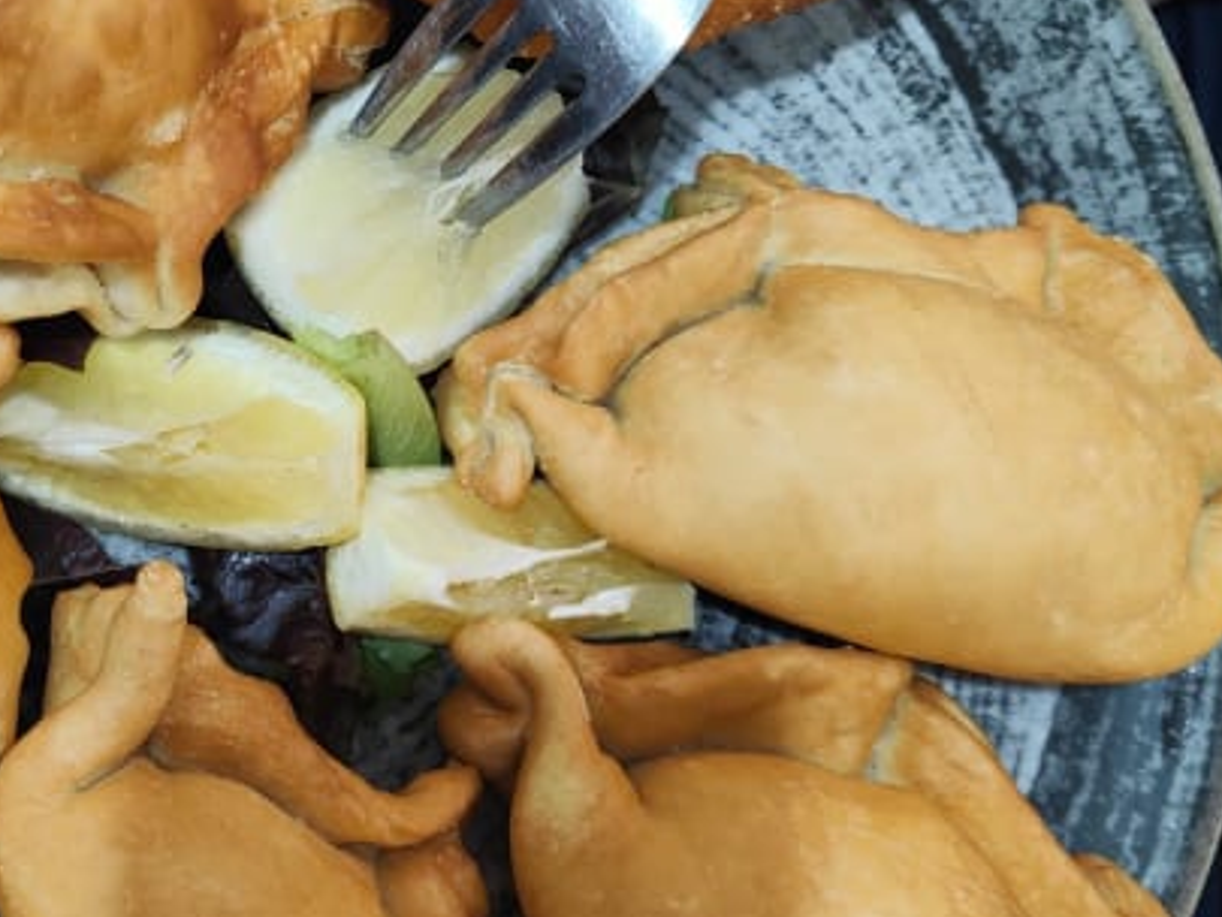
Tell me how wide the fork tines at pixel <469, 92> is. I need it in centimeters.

2.7 cm.

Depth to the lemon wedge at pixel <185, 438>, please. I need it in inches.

13.6 in.

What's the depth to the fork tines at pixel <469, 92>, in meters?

0.338 m.

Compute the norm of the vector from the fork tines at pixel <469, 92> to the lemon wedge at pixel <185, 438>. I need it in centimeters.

5.8 cm.

